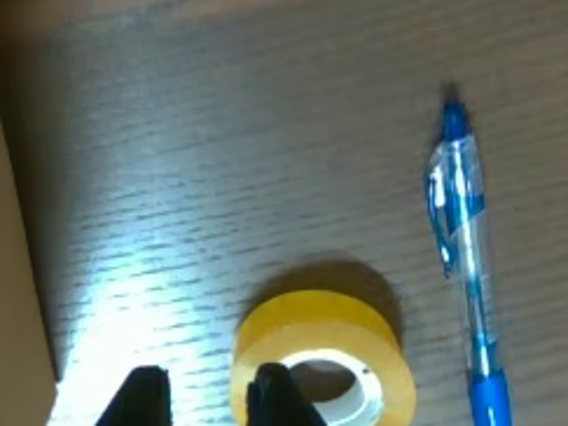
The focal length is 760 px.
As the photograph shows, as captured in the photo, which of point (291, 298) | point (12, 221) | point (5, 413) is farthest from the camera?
point (291, 298)

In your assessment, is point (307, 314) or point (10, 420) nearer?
point (10, 420)

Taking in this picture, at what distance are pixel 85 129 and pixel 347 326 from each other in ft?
0.323

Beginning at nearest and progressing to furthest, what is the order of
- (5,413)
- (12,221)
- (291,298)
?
(5,413) → (12,221) → (291,298)

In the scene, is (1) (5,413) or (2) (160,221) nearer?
(1) (5,413)

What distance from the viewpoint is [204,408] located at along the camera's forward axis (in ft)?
0.853

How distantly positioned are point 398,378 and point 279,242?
54mm

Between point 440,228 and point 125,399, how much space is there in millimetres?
170

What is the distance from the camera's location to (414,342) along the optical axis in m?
0.256

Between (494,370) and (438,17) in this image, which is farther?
(494,370)

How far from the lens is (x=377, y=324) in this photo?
0.799 ft

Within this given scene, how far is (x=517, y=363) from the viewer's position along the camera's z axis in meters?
0.262

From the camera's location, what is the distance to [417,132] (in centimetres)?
23.0

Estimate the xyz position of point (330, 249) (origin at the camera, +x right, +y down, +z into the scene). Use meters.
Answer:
(0.014, 0.011, 0.242)

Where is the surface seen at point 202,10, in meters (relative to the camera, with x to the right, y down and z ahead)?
(-0.024, -0.058, 0.213)

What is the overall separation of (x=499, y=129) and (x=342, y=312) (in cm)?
7.2

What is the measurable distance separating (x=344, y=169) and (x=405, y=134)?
0.068ft

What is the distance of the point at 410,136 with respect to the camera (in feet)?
0.757

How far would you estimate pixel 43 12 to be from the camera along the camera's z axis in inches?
8.23

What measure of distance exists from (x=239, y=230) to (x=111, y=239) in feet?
0.132

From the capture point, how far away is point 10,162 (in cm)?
22.4

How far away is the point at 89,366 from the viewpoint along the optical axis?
0.251 m

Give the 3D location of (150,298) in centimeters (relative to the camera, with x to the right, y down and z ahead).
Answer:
(-4.3, 2.7, 24.4)
